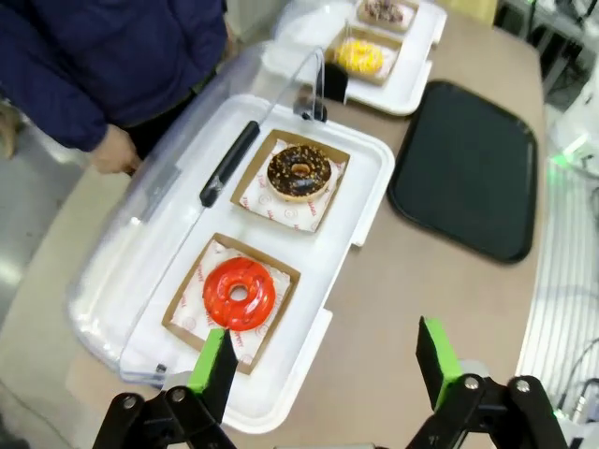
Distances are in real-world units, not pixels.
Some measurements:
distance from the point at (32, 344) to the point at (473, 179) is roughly 174.9 cm
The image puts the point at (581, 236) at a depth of 63.5 cm.
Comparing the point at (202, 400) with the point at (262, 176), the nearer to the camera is the point at (202, 400).
